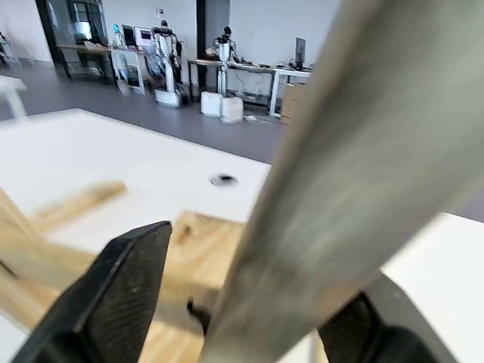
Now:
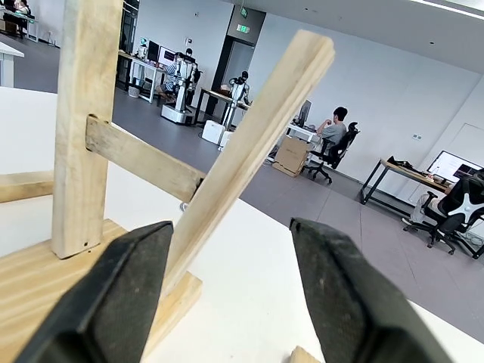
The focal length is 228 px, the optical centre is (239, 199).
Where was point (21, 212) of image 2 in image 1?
[99, 210]
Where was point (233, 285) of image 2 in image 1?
hidden
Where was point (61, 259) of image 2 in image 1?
hidden
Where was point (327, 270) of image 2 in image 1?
on the gripper
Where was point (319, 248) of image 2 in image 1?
on the gripper
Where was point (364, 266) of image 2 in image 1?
on the gripper
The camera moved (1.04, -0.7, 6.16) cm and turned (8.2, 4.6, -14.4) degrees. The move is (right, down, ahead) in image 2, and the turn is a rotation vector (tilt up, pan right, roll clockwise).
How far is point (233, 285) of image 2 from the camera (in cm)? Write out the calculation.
In image 1: hidden, so can't triangulate
Estimated depth ~ 26.5 cm
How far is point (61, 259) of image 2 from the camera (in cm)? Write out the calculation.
In image 1: hidden, so can't triangulate
Estimated depth ~ 21.0 cm
